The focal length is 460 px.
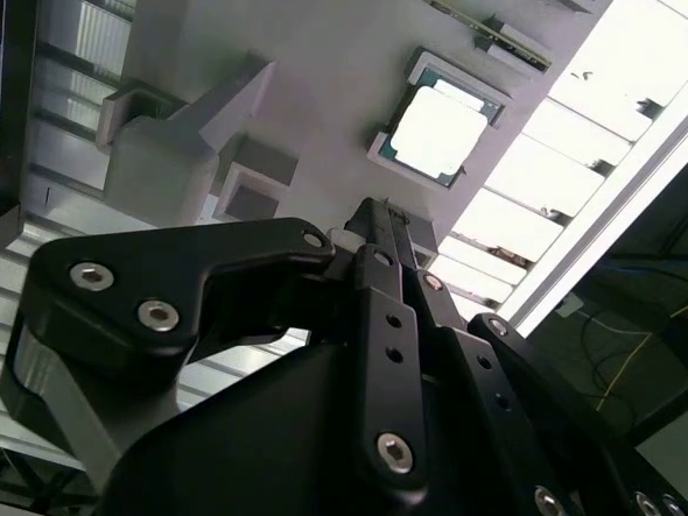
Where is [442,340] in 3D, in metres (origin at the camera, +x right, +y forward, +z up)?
(0.022, 0.101, -0.018)

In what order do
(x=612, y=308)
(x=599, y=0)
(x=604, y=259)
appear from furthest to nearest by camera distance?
(x=612, y=308) → (x=604, y=259) → (x=599, y=0)

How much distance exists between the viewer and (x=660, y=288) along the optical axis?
1.284 meters

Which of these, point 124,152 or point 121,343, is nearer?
point 121,343

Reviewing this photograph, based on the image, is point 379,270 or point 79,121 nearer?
point 379,270

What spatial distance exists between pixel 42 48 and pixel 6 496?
238.4 cm

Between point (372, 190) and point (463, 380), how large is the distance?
212 millimetres

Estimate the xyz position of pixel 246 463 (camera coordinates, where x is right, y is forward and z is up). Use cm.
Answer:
(-1.3, 6.1, -2.7)

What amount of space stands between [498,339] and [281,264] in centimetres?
5.5

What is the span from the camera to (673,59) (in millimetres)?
247

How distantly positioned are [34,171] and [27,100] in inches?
2.36

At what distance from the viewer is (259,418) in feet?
0.221

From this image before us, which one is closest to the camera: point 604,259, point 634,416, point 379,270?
point 379,270

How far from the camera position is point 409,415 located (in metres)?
0.071

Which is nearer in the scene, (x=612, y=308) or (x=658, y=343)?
(x=612, y=308)

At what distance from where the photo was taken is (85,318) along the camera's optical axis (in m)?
0.066

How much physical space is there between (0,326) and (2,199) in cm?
14.6

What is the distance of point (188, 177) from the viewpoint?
0.455 feet

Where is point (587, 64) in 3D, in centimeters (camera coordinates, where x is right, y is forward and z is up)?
(13.4, 25.0, 10.7)

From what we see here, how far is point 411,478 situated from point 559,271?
0.301 meters

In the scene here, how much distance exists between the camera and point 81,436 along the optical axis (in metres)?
0.067

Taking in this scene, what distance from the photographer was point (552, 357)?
4.878 ft

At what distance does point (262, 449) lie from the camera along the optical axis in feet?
0.209
